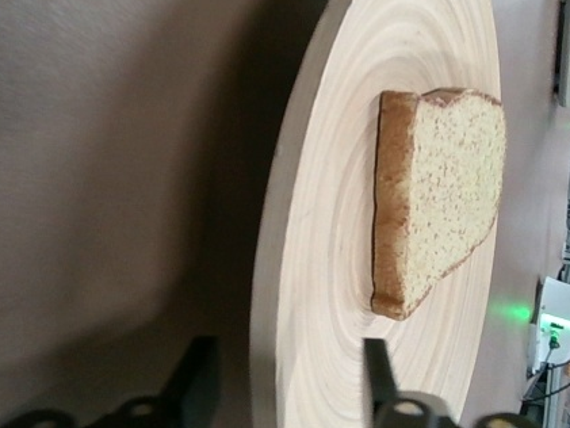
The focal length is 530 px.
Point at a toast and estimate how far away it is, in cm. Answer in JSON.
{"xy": [447, 198], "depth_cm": 30.2}
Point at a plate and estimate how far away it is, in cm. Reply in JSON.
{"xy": [427, 20], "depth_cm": 26.8}
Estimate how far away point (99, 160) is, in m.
0.14
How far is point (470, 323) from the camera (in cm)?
39.6
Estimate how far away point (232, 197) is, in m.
0.19
